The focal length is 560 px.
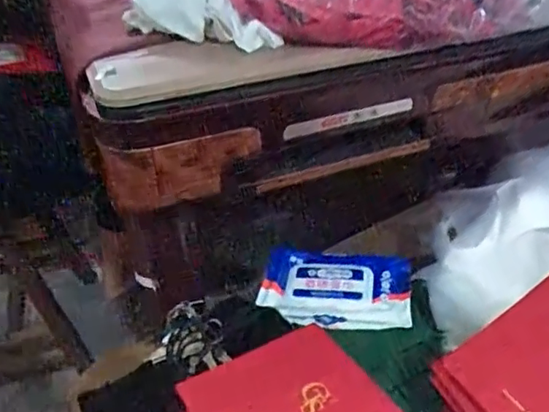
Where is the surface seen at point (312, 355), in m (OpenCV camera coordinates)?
(0.033, 0.126, 0.476)

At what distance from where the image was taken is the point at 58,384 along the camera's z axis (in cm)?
108.4

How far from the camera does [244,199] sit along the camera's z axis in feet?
1.98

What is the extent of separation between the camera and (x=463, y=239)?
0.55m

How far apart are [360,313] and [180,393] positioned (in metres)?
0.21

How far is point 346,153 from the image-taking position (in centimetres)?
59.0

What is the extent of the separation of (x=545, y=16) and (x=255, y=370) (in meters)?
0.46

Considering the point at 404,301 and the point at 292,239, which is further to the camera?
the point at 292,239

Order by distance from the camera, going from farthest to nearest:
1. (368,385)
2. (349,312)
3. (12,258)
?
(12,258)
(349,312)
(368,385)

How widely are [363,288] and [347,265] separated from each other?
3.5 cm

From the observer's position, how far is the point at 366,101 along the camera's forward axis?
0.55 metres

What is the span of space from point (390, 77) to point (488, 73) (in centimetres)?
12.4

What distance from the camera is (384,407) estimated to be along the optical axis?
439 millimetres

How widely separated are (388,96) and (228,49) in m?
0.17

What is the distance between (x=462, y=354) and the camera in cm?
47.6

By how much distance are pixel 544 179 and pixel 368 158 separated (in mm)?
200

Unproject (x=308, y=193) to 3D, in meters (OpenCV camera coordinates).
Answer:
(0.039, -0.014, 0.617)

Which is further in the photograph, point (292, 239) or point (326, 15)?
point (292, 239)

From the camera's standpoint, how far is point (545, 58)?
606mm

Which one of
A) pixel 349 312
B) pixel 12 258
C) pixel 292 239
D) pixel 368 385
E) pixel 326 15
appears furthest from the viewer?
pixel 12 258

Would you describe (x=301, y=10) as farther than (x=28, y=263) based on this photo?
No

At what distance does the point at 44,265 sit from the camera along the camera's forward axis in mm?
1140

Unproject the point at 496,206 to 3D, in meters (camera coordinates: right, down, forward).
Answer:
(0.210, 0.000, 0.523)
